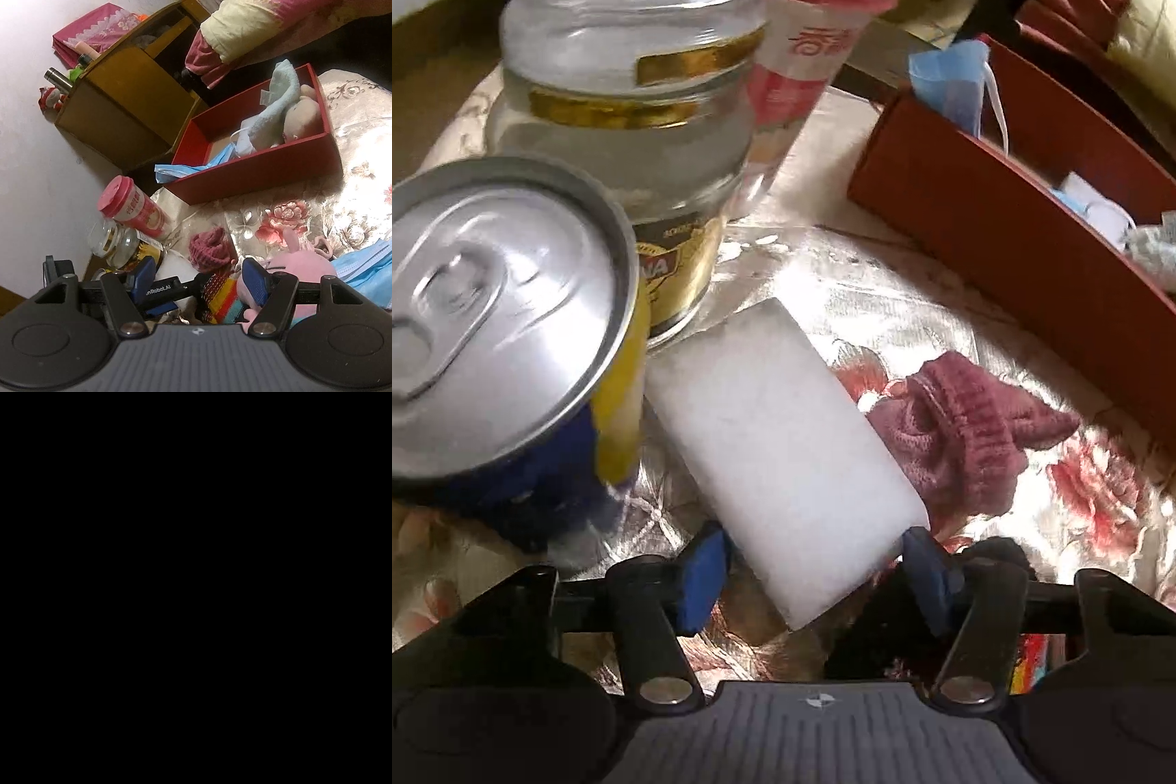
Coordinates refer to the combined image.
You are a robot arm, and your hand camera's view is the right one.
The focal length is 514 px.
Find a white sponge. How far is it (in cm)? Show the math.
Pixel: (783, 438)
Opposite edges: (698, 332), (866, 579)
Size in pixels = sqrt((866 - 698)**2 + (579 - 332)**2) = 299 px
True size ~ 9.2 cm
Depth = focal length * true size / size in pixels = 514 * 9.2 / 299 = 15.8 cm
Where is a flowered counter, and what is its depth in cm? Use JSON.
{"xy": [1128, 507], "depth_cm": 23.0}
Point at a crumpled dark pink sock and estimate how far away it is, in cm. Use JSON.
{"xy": [958, 431], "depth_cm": 16.4}
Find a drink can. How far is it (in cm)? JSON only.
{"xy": [473, 321], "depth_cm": 5.3}
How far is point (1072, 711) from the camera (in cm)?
5.2
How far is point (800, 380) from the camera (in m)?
0.159
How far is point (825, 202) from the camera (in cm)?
23.6
